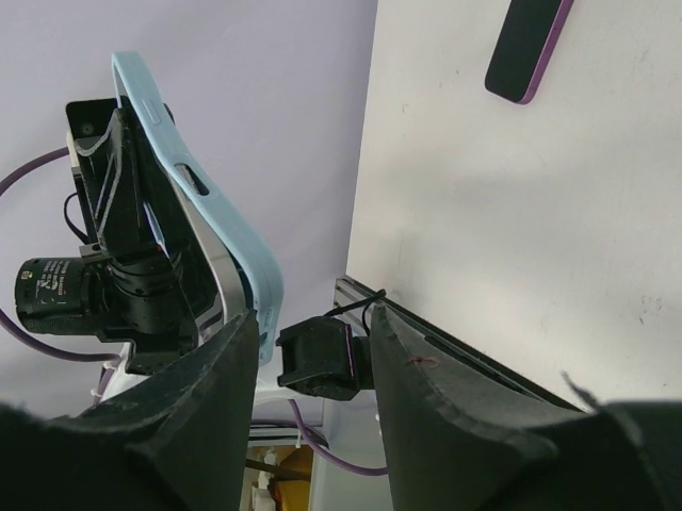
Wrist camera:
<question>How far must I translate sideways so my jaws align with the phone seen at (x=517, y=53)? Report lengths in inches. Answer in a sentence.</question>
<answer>In the left-right direction, the phone seen at (x=517, y=53) is displaced from the claw by 6.6 in right.</answer>
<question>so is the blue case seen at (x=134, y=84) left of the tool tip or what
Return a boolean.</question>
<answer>True</answer>
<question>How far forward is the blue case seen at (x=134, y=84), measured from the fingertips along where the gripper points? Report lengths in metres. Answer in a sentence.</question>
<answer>To be level with the blue case seen at (x=134, y=84), the gripper must still advance 0.101 m.</answer>
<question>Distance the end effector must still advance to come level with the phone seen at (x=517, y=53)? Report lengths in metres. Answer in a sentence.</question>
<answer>Along the gripper's pointing direction, the phone seen at (x=517, y=53) lies ahead of the fingertips by 0.298 m.</answer>
